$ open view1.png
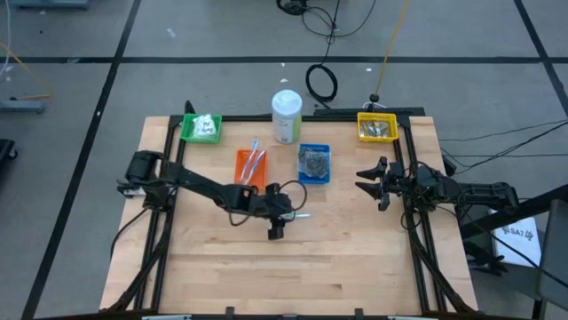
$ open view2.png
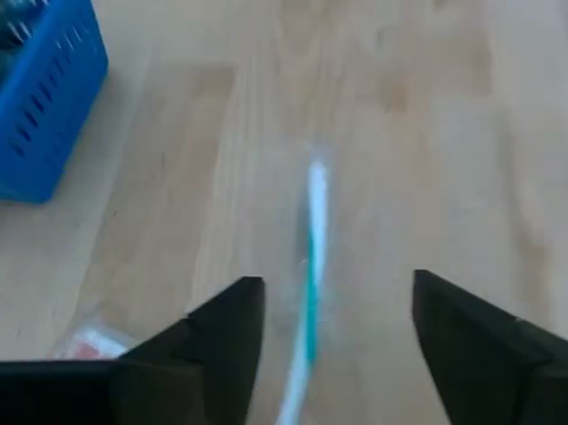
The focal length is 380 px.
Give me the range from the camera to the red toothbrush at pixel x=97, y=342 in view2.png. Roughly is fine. approx. 16 cm
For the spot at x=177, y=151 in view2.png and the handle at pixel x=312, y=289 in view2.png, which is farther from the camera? the spot at x=177, y=151 in view2.png
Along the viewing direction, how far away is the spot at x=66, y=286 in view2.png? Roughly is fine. approx. 17 cm
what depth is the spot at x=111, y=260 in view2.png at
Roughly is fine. approx. 17 cm
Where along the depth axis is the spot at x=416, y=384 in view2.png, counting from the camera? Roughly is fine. approx. 15 cm
